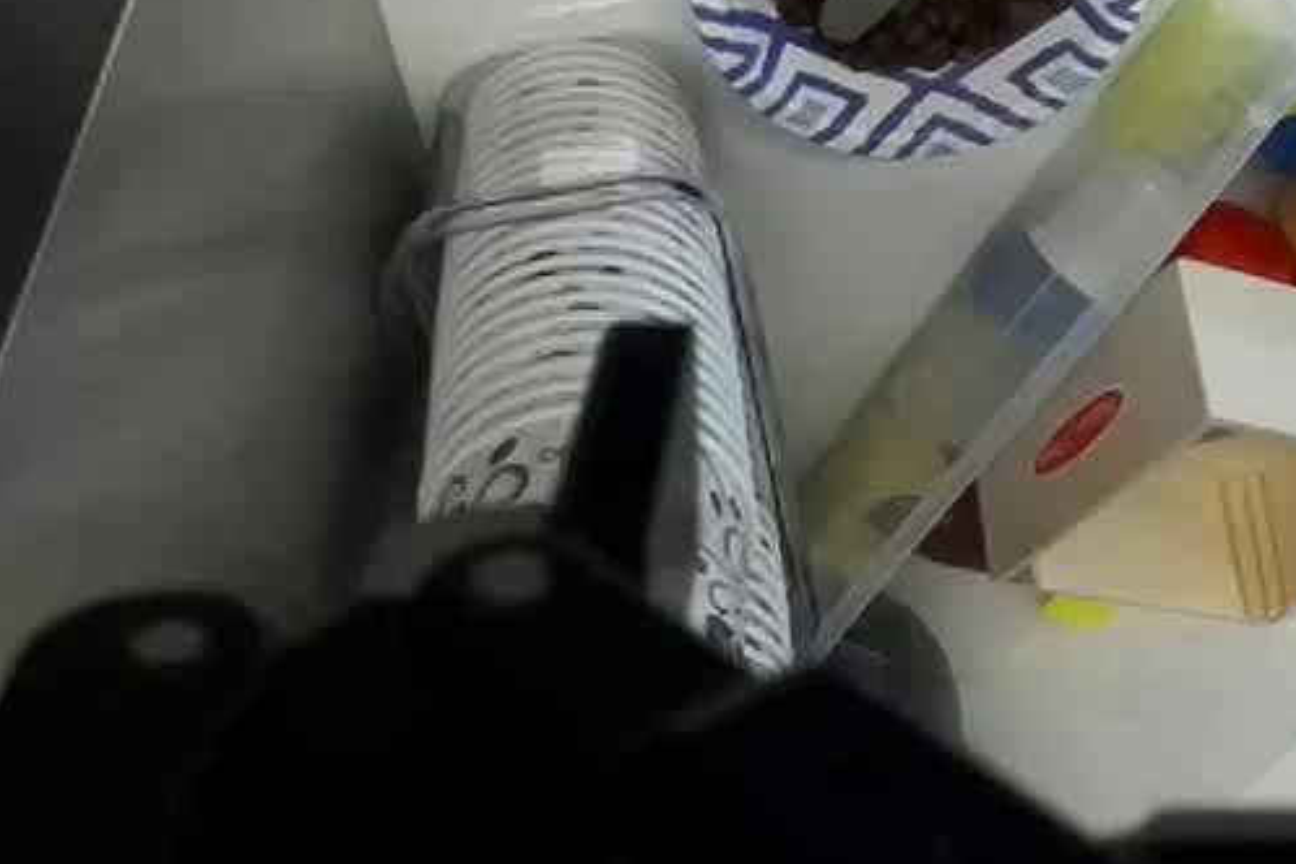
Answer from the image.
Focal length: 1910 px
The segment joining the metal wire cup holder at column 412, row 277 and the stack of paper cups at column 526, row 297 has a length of 7.4 cm.
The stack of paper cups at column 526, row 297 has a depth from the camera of 53.2 cm.
